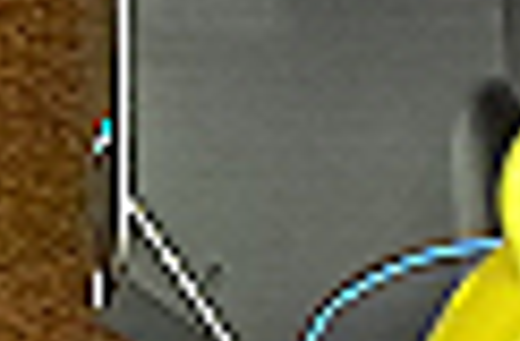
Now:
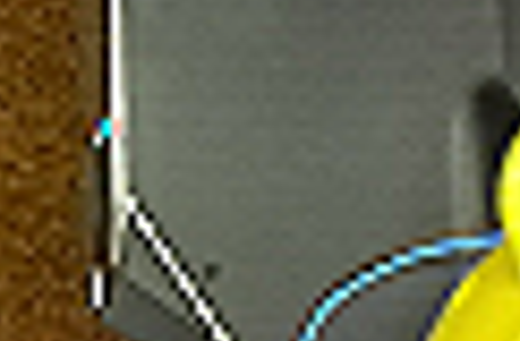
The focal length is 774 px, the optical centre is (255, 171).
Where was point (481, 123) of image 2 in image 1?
on the gripper
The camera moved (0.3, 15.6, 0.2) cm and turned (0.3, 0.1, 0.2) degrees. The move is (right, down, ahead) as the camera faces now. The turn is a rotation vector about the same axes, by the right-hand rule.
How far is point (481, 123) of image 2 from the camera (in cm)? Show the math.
In image 1: it moves with the camera, so can't triangulate
Estimated depth ≈ 46.2 cm
